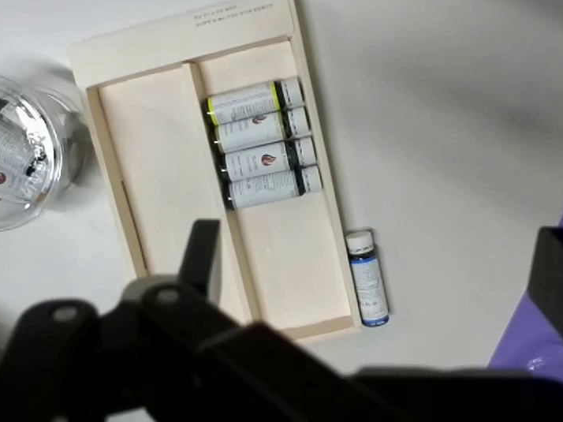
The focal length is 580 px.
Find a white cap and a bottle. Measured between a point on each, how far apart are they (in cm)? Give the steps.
White cap: at (360, 237), depth ~ 49.6 cm
Bottle: at (367, 279), depth ~ 50.2 cm
Difference across the image ~ 3.8 cm
Depth difference = 50.2 - 49.6 = 0.6 cm
Total distance = sqrt(difference across the image**2 + depth difference**2) = sqrt(3.8**2 + 0.6**2) = 3.8 cm
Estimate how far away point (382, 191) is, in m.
0.495
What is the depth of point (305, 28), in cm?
47.5
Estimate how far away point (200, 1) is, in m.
0.474
